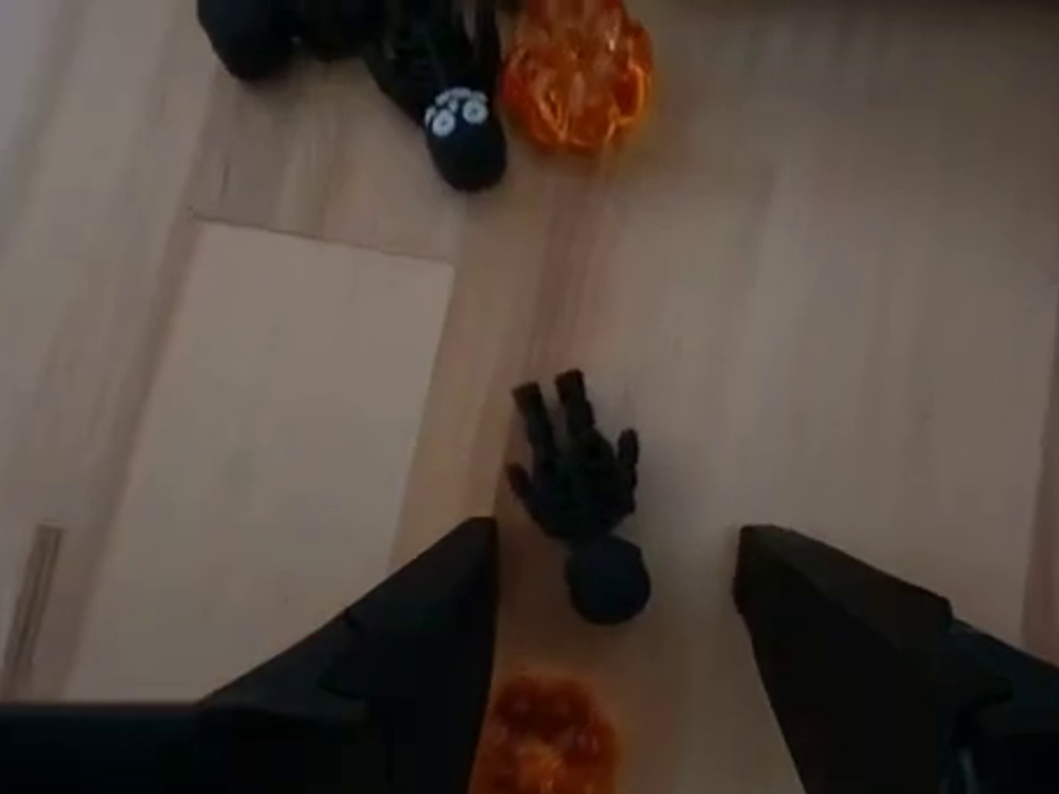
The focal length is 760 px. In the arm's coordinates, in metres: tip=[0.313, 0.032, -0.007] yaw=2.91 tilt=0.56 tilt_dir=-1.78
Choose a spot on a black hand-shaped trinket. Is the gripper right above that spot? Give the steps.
Black hand-shaped trinket: at (583, 485)
Spot straight below the gripper: (640, 557)
Gap right in the image: about -0.009 m
Gap up in the image: about 0.010 m
Image right, in the arm's axes = (cos(yaw), sin(yaw)) = (cos(2.91), sin(2.91)) = (-0.973, 0.230)
Image up, in the arm's axes = (-sin(yaw), cos(yaw)) = (-0.230, -0.973)
Move = gap right * image right + gap up * image up = -0.009 * (-0.973, 0.230) + 0.010 * (-0.230, -0.973) = (0.006, -0.012) m
Goal = tip + move = (0.313, 0.032) + (0.006, -0.012) = (0.319, 0.020) m
Length of the move = sqrt(0.006^2 + (-0.012)^2) = 0.013 m
Lined up (within 0.02 m)? 0.013 < 0.02, so yes
